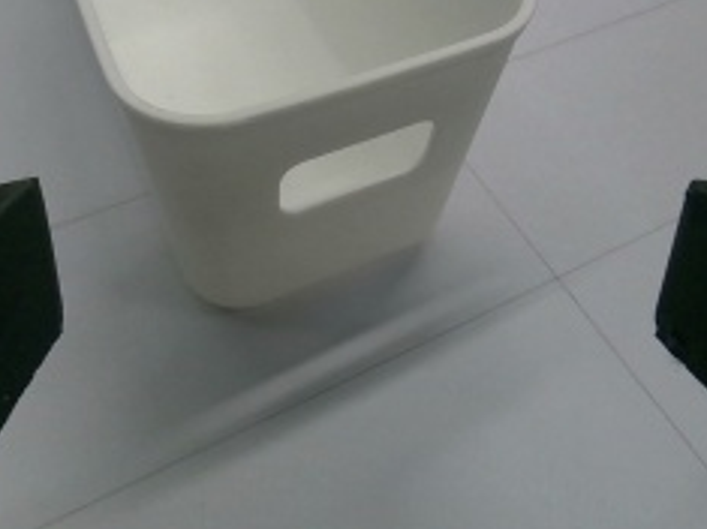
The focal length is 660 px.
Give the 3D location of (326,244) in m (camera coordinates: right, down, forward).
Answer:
(-0.008, -0.006, 0.188)

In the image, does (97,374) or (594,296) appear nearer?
(97,374)

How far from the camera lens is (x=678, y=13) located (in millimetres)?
298

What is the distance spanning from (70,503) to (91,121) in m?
0.142

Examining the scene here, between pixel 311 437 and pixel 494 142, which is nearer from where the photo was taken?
pixel 311 437

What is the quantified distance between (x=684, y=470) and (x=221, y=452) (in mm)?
133

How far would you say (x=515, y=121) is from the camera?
25.8cm

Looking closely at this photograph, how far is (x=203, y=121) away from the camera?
12.2 cm

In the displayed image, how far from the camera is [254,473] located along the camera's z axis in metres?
0.183

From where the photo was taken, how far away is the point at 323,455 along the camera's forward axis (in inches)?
7.36

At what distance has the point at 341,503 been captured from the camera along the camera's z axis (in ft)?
0.593

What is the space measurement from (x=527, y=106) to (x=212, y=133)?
17.2 centimetres

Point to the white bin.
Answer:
[311,82]

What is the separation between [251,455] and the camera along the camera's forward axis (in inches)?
7.30

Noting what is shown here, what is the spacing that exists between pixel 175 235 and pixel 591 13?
0.728 ft

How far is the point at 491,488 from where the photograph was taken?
0.609 feet

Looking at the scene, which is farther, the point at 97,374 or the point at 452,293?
the point at 452,293

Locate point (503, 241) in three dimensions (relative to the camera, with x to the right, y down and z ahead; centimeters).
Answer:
(5.1, -0.8, 22.9)
